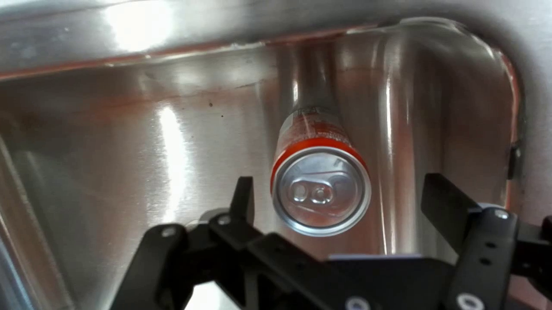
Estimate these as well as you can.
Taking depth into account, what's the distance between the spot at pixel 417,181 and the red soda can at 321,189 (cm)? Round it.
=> 12cm.
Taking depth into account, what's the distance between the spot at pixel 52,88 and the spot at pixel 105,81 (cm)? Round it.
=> 5cm.
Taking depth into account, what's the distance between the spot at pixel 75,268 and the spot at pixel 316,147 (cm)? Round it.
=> 30cm.
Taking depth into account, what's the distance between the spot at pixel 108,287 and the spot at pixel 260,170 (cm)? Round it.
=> 21cm.
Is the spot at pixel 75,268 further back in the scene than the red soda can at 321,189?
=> Yep.
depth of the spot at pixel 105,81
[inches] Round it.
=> 10in.
